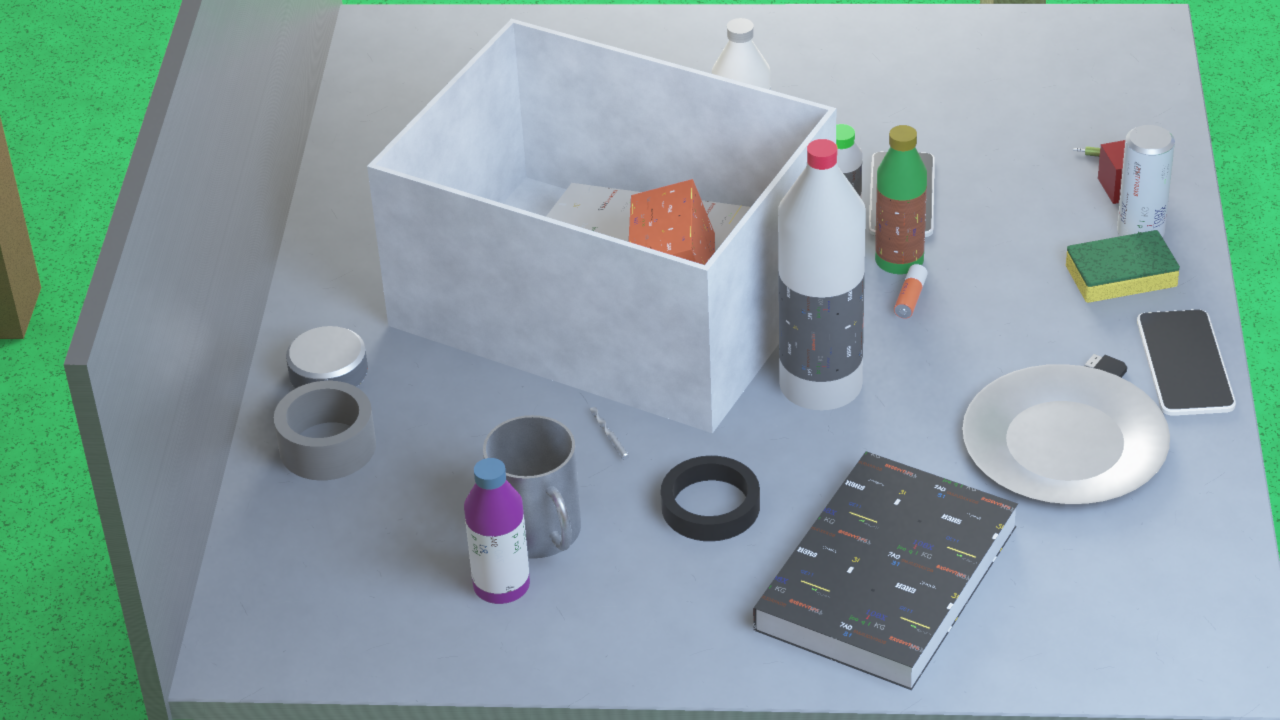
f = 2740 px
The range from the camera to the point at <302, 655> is 2.65 meters.
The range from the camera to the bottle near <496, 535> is 2.62 meters.
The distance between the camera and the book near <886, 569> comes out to 2.66 meters.
